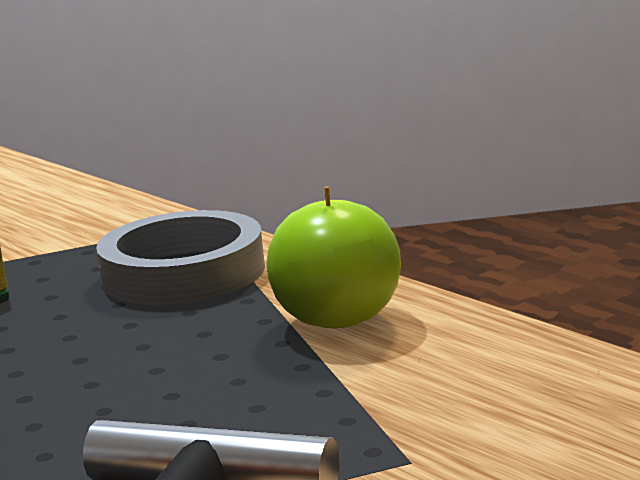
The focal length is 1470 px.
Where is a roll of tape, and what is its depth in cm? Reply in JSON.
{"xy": [185, 272], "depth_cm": 84.8}
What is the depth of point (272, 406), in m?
0.71
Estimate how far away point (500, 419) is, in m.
0.68
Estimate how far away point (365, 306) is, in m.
0.78
